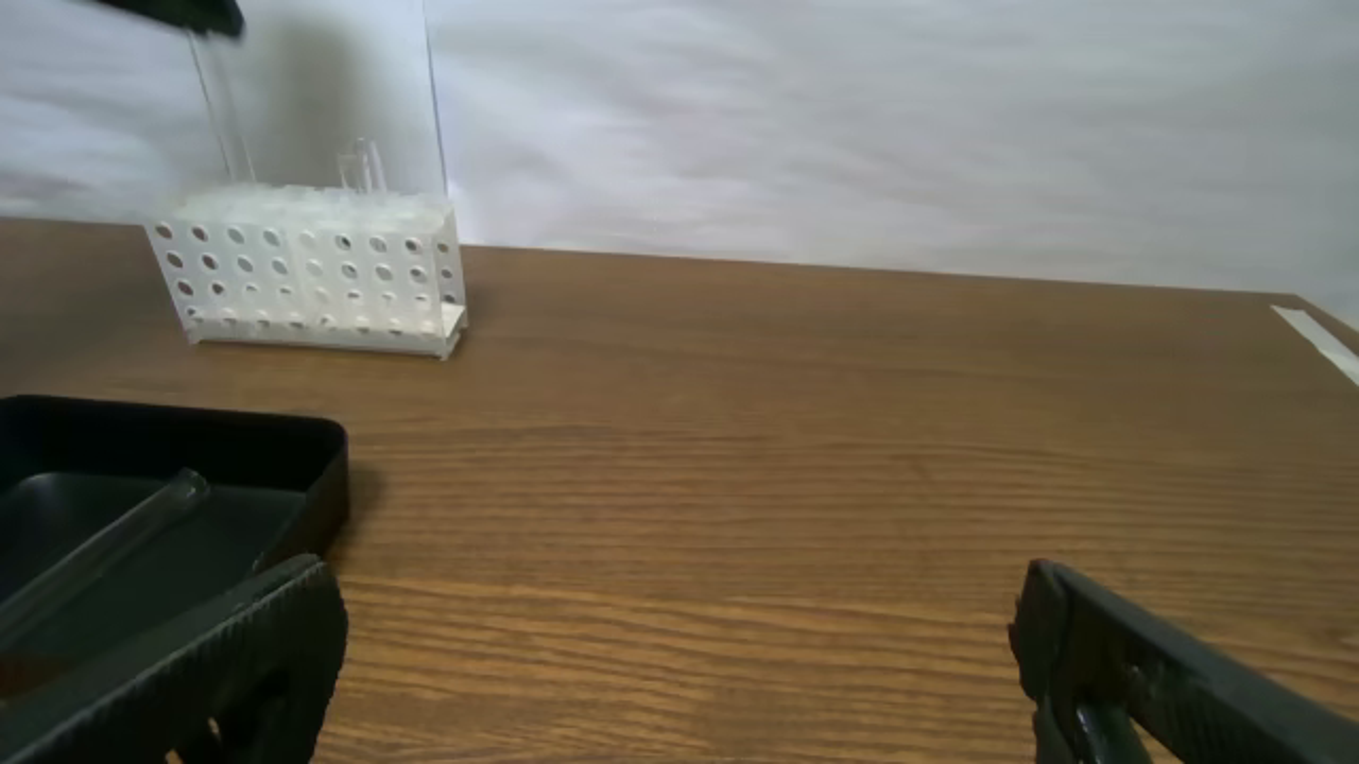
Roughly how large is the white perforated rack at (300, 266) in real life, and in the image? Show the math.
Actual size ≈ 18.8 cm
Edges: (158, 259), (461, 277)
Size in pixels = √((461 - 158)² + (277 - 259)²) = 304 px
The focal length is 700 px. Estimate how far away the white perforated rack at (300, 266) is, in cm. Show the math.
Depth = focal length · actual size / size in pixels = 700 · 18.8 / 304 = 43.3 cm
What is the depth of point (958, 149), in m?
0.563
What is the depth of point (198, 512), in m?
0.330
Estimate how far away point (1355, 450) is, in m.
0.429
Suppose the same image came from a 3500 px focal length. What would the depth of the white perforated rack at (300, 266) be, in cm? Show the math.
Depth = focal length · actual size / size in pixels = 3500 · 18.8 / 304 = 216.4 cm
